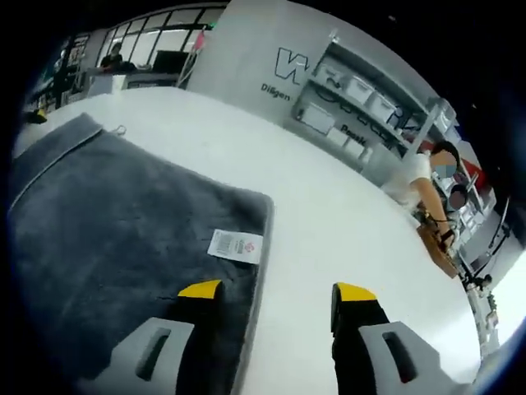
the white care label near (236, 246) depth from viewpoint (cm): 17
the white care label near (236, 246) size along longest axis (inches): 2
